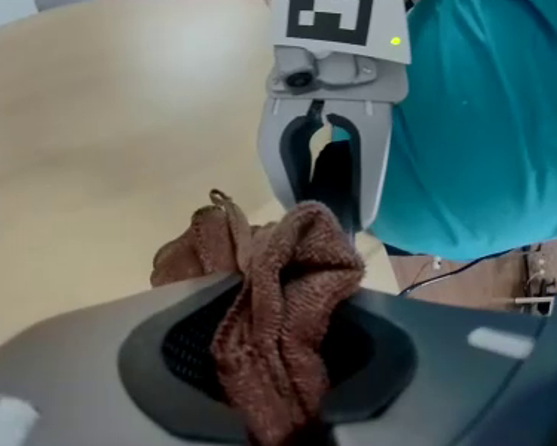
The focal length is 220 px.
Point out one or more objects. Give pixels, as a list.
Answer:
- cloth (285, 309)

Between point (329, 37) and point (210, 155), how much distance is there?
246 mm

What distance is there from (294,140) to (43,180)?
1.037 feet

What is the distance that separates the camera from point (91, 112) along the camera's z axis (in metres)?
0.225

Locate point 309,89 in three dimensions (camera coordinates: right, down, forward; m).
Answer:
(0.024, -0.092, 0.140)

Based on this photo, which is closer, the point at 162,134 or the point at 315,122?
the point at 315,122

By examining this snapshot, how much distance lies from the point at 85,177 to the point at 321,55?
30.4cm

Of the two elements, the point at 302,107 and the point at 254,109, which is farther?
the point at 254,109

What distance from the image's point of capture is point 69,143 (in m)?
0.212

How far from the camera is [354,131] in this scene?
0.158 m

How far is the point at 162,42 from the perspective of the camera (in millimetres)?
278

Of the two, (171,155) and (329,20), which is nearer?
(329,20)

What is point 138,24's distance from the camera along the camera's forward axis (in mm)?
254

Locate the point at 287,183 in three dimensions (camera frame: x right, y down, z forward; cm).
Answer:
(0.8, -3.2, 18.6)

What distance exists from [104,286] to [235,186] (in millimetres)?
221

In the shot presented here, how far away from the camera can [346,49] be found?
104 millimetres

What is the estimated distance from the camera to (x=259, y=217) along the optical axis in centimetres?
33.9

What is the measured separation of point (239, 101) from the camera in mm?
341
